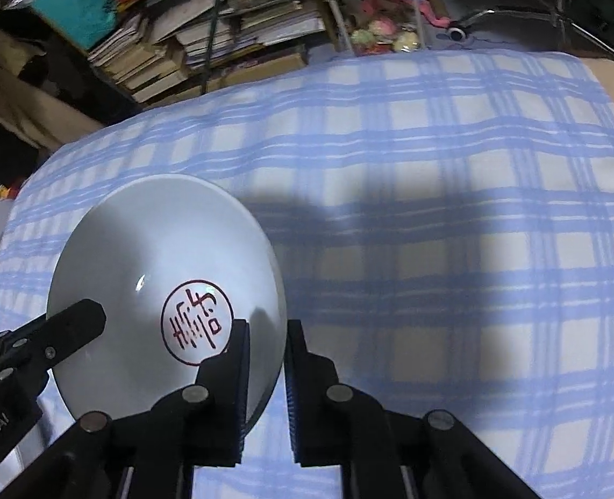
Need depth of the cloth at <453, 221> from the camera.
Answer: 18.5cm
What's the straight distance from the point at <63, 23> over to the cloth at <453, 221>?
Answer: 99.8cm
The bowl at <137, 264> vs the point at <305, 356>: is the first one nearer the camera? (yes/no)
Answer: no
